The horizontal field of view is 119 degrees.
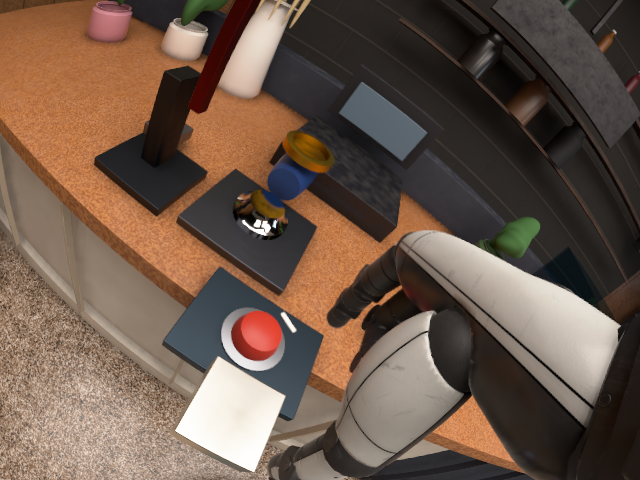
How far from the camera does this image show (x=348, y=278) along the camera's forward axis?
822 millimetres

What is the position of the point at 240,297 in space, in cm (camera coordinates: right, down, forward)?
(-15.4, 11.1, 57.7)

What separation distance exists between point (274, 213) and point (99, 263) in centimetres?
63.1

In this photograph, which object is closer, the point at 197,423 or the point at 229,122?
the point at 197,423

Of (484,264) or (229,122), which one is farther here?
(229,122)

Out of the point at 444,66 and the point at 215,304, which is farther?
the point at 444,66

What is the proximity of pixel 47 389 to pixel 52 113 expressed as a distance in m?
1.095

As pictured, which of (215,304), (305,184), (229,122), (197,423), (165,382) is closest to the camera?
(197,423)

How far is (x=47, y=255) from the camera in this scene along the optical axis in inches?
38.71

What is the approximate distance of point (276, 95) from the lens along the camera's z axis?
4.233 ft

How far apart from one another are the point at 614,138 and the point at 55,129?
229.7 cm

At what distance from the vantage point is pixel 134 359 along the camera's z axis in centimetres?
113.8

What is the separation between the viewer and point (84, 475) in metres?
0.712

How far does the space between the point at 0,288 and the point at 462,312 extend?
5.848 ft

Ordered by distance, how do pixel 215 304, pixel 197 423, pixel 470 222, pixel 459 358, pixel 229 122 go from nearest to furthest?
pixel 459 358 < pixel 197 423 < pixel 215 304 < pixel 229 122 < pixel 470 222

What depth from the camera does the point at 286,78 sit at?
48.51 inches

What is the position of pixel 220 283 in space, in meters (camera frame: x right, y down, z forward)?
(-0.192, 0.084, 0.571)

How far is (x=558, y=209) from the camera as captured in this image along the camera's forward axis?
1967 millimetres

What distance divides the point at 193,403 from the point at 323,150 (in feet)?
2.282

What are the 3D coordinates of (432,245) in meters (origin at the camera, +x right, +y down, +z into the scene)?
(0.051, 0.003, 0.135)

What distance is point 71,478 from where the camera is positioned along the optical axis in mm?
668

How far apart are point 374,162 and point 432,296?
1149mm

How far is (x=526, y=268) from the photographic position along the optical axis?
55.53 inches
